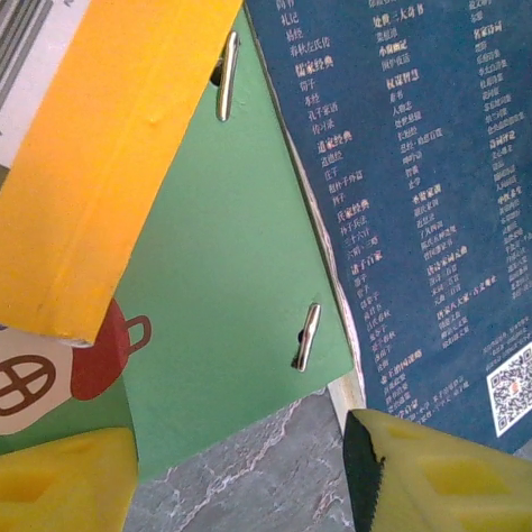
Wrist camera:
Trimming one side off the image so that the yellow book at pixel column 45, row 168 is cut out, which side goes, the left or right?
left
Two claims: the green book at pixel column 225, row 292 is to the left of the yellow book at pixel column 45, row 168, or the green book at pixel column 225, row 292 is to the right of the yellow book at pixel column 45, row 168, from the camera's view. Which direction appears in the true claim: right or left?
right
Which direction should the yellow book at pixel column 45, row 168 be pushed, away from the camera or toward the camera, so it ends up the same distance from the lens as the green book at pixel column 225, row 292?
away from the camera
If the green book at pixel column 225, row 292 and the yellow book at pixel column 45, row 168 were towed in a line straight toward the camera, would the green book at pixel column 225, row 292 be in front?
no
